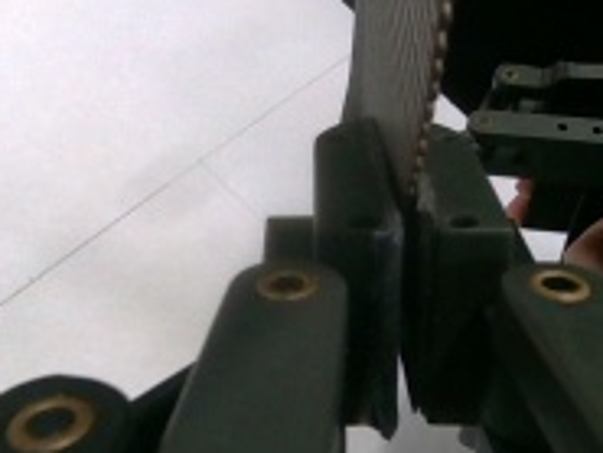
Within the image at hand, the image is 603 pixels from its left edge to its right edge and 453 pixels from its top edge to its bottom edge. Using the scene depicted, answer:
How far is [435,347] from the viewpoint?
3.47 inches

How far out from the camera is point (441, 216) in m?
0.087

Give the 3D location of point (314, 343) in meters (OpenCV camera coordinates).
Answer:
(0.001, 0.012, 0.071)

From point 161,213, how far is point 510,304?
0.772 ft

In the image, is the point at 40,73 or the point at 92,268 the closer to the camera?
the point at 92,268

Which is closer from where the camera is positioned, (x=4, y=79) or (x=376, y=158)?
(x=376, y=158)

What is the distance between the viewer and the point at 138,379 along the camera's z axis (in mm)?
244

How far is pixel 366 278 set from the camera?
0.088 metres

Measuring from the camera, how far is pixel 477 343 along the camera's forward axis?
88mm

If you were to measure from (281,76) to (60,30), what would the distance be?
0.129 m

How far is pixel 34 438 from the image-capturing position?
62 mm

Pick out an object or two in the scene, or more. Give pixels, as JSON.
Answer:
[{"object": "ribbed brush", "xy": [412, 4]}]

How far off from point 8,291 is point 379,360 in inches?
7.18

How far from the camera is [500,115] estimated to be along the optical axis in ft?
0.719

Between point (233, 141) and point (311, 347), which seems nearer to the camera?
point (311, 347)

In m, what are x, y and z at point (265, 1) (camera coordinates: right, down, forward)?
(-0.022, -0.141, 0.452)

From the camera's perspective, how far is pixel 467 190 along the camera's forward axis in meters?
0.094

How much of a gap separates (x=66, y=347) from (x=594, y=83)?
0.625ft
